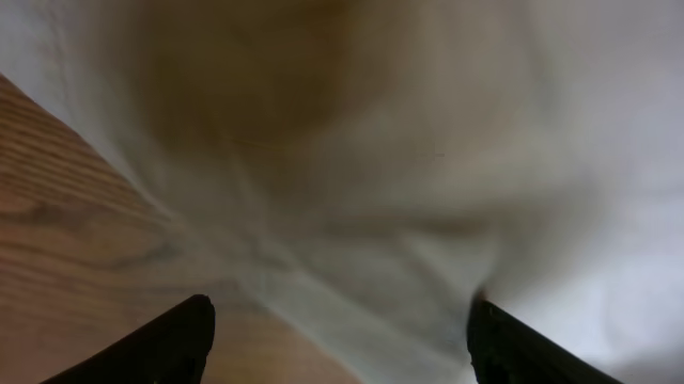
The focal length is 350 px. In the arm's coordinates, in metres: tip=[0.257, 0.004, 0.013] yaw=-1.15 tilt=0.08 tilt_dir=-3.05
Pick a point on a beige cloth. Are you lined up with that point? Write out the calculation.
Beige cloth: at (407, 150)
Where the gripper would land: (342, 256)
Gap right in the image ≈ 0.017 m
Gap up in the image ≈ 0.038 m
Image right, in the arm's axes = (cos(yaw), sin(yaw)) = (cos(-1.15), sin(-1.15)) = (0.408, -0.913)
Image up, in the arm's axes = (-sin(yaw), cos(yaw)) = (0.913, 0.408)
Move = gap right × image right + gap up × image up = 0.017 × (0.408, -0.913) + 0.038 × (0.913, 0.408) = (0.042, 0.000) m
New position = tip + move = (0.257, 0.004) + (0.042, 0.000) = (0.299, 0.004) m
Distance to move = √(0.042² + 0.000²) = 0.042 m
Lined up (within 0.02 m)? 0.042 ≥ 0.02, so no
